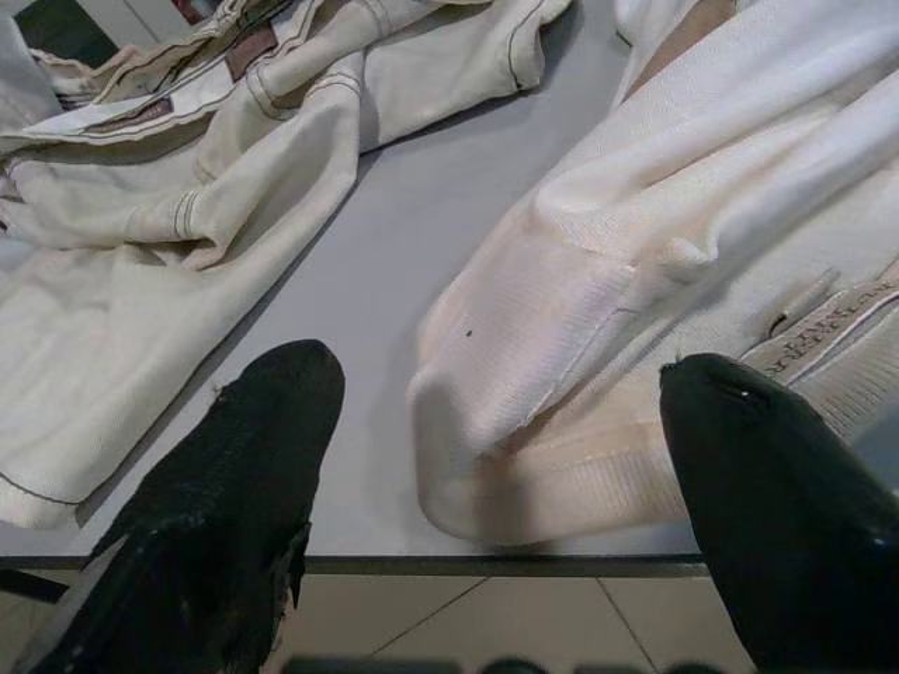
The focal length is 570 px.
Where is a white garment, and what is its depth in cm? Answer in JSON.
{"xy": [740, 179], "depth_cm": 12.6}
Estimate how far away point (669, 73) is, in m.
0.145
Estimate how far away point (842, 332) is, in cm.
11.9
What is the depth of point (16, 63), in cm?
40.6
